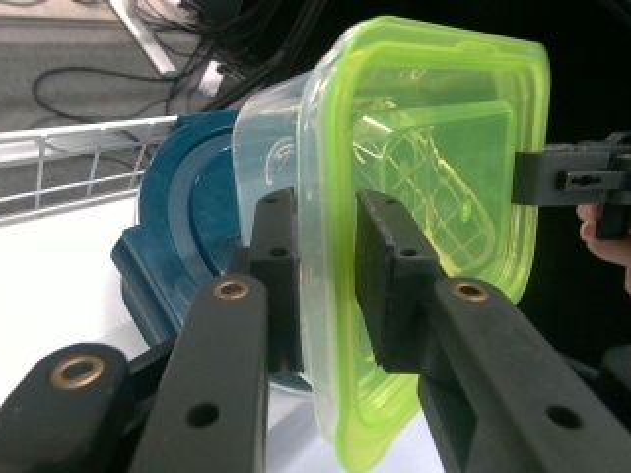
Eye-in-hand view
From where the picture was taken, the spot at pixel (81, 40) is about 152.2 centimetres away.
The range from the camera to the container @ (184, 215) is 17.2 centimetres.
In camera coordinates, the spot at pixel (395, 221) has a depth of 9.7 centimetres.
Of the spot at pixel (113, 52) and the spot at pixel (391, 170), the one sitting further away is the spot at pixel (113, 52).
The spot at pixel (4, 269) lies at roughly 35.6 centimetres from the camera.
